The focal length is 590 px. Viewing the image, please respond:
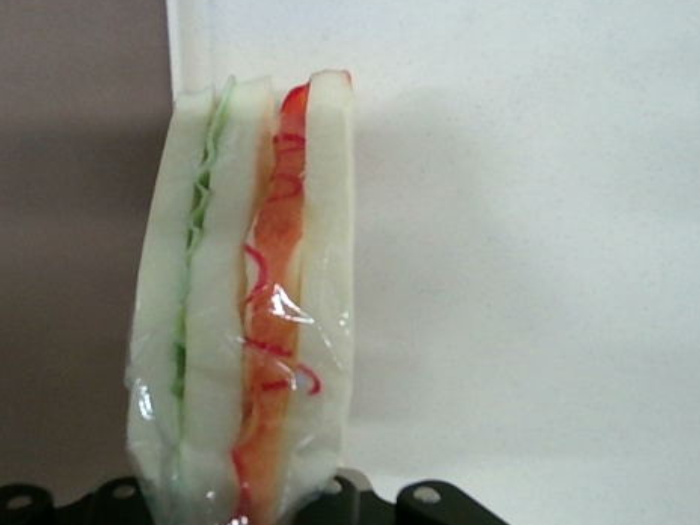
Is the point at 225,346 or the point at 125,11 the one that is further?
the point at 125,11

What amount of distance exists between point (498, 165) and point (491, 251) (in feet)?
0.100

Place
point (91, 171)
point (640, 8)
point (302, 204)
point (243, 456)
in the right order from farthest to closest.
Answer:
point (91, 171), point (640, 8), point (302, 204), point (243, 456)

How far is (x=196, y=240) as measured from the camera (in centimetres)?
12.4

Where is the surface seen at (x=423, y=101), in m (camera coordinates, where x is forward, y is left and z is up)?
(0.195, -0.024, 0.053)

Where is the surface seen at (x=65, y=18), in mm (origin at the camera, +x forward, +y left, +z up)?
(193, 98, 84)

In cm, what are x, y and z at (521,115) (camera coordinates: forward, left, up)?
(19.6, -5.6, 4.9)

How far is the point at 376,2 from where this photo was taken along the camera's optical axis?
18.6 centimetres

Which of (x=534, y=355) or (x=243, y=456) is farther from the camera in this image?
(x=534, y=355)

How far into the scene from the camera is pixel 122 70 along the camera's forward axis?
0.650 feet

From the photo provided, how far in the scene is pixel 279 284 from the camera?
11.8cm

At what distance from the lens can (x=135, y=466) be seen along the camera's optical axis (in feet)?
0.355

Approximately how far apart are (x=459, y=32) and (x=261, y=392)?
0.137m

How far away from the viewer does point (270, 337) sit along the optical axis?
0.113 meters

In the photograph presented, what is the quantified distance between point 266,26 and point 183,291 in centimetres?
11.0

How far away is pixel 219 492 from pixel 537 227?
0.148 meters

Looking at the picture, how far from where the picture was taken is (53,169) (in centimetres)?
21.0

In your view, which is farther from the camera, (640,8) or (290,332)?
(640,8)

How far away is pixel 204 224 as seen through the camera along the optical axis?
128 mm

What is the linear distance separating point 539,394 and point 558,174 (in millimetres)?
85

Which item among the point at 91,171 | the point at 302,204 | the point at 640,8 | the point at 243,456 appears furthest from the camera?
the point at 91,171

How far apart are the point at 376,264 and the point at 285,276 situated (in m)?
0.097

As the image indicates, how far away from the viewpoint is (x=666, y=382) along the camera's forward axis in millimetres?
225
